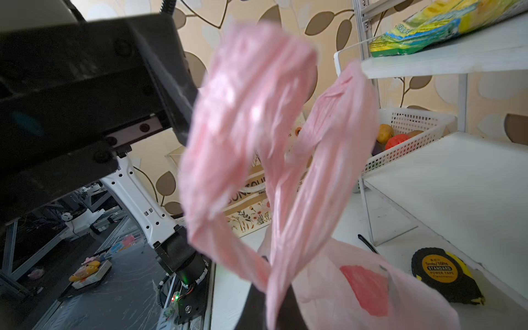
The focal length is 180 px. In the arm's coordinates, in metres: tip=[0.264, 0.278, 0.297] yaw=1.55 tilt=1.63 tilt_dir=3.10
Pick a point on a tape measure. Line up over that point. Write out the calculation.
Tape measure: at (446, 274)
Where the gripper would land: below the image
Offset right in the image: about 0.197 m
Offset up in the image: about 0.121 m
Image right, in the arm's axes = (cos(yaw), sin(yaw)) = (cos(1.55), sin(1.55)) = (0.021, 1.000)
Image up, in the arm's axes = (-sin(yaw), cos(yaw)) = (-1.000, 0.021)
Move = offset right * image right + offset up * image up = 0.197 * (0.021, 1.000) + 0.121 * (-1.000, 0.021) = (-0.117, 0.200) m
Target = tip + move = (0.264, 0.278) + (-0.117, 0.200) = (0.147, 0.478) m
Distance to move = sqrt((-0.117)^2 + 0.200^2) = 0.232 m
Lined up before the move (within 0.02 m)? 0.232 >= 0.02, so no
